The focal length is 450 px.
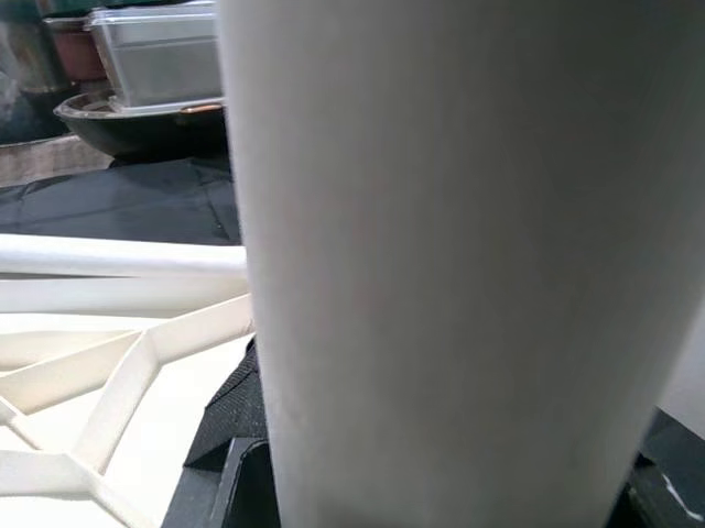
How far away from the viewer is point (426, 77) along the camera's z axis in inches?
1.49

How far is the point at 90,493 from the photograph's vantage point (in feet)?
0.553

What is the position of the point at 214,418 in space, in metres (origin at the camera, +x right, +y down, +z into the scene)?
(-0.021, 0.024, 0.068)

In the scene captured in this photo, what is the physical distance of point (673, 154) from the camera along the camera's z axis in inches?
1.55

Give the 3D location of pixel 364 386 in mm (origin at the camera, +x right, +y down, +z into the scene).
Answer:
(2, 15, 52)

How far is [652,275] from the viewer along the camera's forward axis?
45 mm

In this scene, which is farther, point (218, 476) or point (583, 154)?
point (218, 476)

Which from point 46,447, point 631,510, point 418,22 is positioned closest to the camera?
point 418,22

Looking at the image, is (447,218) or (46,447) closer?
(447,218)

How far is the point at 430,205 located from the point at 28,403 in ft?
0.821

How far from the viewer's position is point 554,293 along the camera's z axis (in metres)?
0.043

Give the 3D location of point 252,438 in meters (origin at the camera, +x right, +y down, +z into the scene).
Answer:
(-0.014, 0.025, 0.064)

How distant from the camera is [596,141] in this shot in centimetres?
3.8

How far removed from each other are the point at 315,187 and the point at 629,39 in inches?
1.14

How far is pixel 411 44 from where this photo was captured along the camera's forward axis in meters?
0.037

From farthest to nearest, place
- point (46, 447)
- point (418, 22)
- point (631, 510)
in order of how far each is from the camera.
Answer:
point (46, 447), point (631, 510), point (418, 22)

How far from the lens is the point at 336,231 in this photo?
1.79 inches

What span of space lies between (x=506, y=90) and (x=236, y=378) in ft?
0.199

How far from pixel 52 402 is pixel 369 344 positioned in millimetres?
235

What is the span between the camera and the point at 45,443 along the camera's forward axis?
194mm

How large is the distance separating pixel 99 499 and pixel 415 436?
0.548 ft

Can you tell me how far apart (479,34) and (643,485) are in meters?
0.063
